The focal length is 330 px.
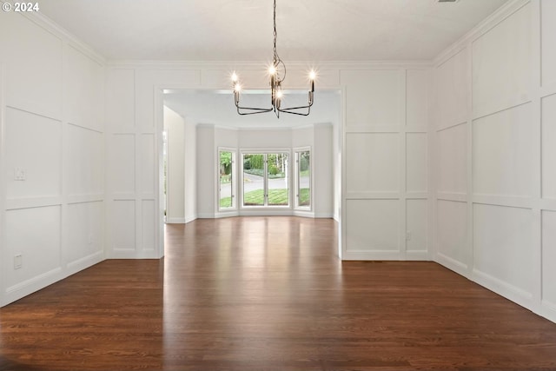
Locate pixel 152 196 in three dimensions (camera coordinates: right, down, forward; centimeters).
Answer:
(-186, 17, 489)

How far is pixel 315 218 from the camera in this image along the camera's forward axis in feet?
33.2

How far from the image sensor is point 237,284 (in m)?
3.70

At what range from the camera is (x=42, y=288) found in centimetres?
357

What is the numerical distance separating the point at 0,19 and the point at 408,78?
15.8ft

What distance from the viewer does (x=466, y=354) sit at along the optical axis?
86.5 inches

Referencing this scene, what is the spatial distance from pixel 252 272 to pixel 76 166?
2.61 metres

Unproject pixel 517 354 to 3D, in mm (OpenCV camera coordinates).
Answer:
(1605, 1130, 2211)

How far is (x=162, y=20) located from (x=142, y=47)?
890mm

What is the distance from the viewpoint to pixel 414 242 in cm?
488

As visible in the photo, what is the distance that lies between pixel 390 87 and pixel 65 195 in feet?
15.0

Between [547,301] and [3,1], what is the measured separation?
218 inches

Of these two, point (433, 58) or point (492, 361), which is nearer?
point (492, 361)

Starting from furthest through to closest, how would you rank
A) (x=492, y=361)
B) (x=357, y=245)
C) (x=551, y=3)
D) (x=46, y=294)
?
(x=357, y=245) > (x=46, y=294) > (x=551, y=3) > (x=492, y=361)

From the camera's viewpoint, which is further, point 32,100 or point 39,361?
point 32,100

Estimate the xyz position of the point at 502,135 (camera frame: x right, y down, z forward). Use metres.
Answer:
(2.30, -0.51, 3.38)

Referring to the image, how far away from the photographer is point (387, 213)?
4887mm

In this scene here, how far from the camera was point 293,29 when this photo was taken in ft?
12.5

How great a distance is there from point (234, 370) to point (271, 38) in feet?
11.8

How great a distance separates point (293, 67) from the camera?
4863 mm

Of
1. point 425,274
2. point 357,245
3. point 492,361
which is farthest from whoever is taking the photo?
point 357,245

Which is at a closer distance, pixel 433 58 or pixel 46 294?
pixel 46 294

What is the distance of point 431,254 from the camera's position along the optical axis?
484 centimetres
